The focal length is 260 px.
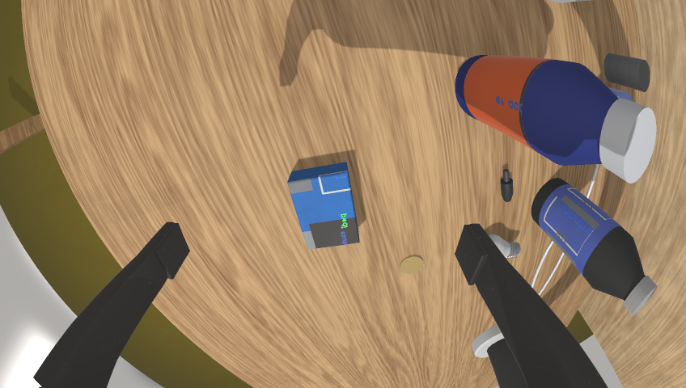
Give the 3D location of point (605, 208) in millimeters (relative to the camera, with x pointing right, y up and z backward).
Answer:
(361, -19, -222)

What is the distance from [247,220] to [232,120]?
8.8 cm

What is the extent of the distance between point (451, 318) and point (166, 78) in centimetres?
40.8

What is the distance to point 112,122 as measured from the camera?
6.47 inches

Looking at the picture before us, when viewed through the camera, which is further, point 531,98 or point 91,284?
point 91,284

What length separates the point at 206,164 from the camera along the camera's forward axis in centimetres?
18.9

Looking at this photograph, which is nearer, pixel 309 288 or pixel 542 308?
pixel 542 308

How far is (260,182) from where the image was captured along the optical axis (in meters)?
0.198

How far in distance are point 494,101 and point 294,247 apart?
197 millimetres

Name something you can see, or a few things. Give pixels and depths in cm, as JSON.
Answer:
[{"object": "bulb", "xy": [506, 246], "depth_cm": 21.1}, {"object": "bottle", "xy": [558, 111], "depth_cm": 7.4}, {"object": "box", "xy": [324, 205], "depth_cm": 18.5}, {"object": "coin", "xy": [411, 264], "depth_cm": 24.1}, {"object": "plug", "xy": [506, 186], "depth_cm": 19.1}]

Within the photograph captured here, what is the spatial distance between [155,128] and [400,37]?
7.98 inches

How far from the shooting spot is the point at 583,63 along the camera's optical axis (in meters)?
0.143

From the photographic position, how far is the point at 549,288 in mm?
289

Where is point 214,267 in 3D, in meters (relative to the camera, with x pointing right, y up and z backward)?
(-0.137, -0.079, -0.244)

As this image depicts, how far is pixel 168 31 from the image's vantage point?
135mm

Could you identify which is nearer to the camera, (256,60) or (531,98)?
(531,98)

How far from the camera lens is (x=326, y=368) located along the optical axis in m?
0.359

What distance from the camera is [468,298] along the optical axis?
0.911ft
